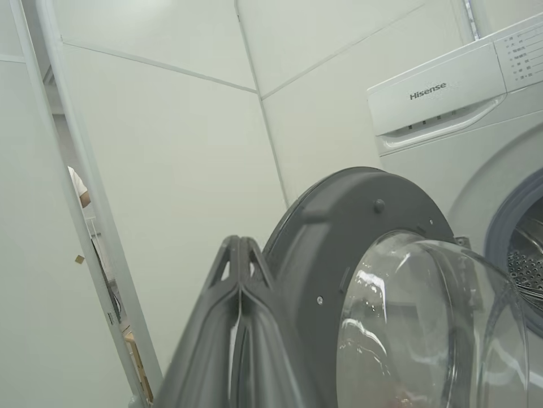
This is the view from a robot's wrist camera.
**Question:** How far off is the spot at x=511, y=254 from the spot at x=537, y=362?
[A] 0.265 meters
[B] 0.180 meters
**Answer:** [B] 0.180 meters

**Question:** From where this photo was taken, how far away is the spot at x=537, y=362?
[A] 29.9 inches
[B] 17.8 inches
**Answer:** [B] 17.8 inches

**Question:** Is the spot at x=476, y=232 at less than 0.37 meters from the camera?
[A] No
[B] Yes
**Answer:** [A] No

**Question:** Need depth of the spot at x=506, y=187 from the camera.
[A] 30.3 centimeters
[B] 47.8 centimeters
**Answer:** [B] 47.8 centimeters

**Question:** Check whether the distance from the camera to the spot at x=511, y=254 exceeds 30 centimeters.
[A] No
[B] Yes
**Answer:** [B] Yes

